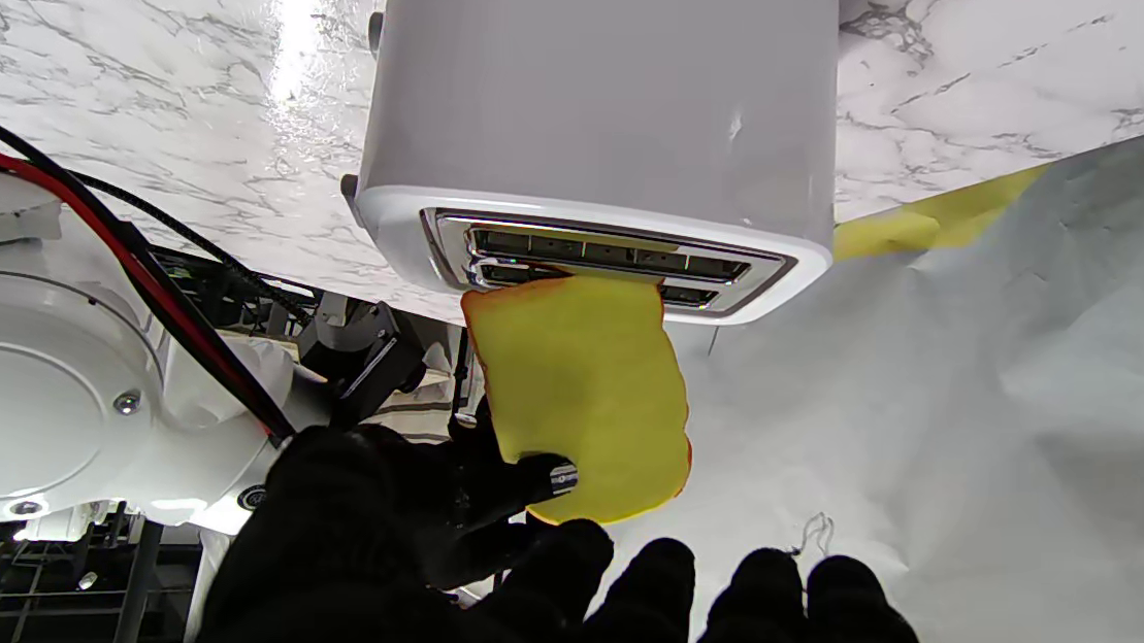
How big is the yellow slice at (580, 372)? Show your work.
True size ~ 13.0 cm
Edges: (555, 280), (620, 519)
Apparent size = sqrt((620 - 555)**2 + (519 - 280)**2) = 248 px
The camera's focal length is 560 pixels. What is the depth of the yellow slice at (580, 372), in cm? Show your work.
Distance = focal length * true size / apparent size = 560 * 13.0 / 248 = 29.4 cm
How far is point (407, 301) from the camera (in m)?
0.937
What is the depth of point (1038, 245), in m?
0.718
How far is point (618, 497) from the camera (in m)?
0.296
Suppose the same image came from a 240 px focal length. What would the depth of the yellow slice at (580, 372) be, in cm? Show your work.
Distance = focal length * true size / apparent size = 240 * 13.0 / 248 = 12.6 cm
